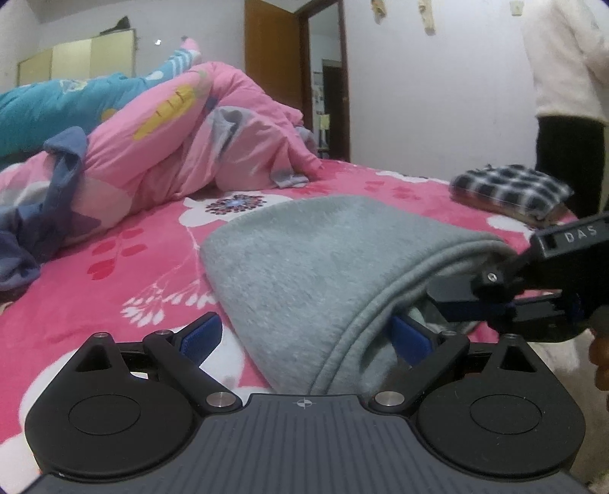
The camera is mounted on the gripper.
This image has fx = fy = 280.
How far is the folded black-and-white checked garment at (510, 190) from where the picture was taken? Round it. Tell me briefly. It's 43 cm away.
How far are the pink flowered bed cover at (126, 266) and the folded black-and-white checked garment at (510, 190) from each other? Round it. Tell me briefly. 66 cm
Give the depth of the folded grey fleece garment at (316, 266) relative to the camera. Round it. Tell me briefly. Looks like 21 cm.
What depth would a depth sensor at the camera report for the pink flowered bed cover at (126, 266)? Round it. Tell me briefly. I'd say 34 cm.
